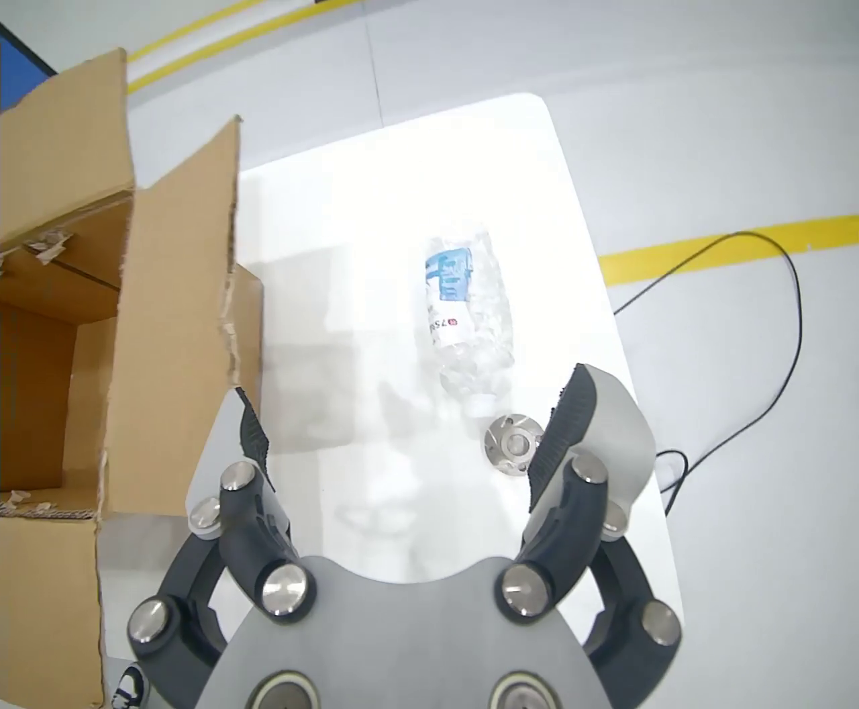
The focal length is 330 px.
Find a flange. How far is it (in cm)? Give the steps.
Pixel: (513, 446)
Edge pixels: (497, 469), (523, 414)
Apparent size = √((523 - 497)² + (469 - 414)²) = 61 px
Actual size ≈ 5.6 cm
Depth = focal length · actual size / apparent size = 330 · 5.6 / 61 = 30.3 cm
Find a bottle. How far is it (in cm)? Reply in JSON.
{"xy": [466, 315], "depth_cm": 29.1}
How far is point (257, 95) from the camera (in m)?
1.343
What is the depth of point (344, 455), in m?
0.327
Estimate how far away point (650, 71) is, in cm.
107.3
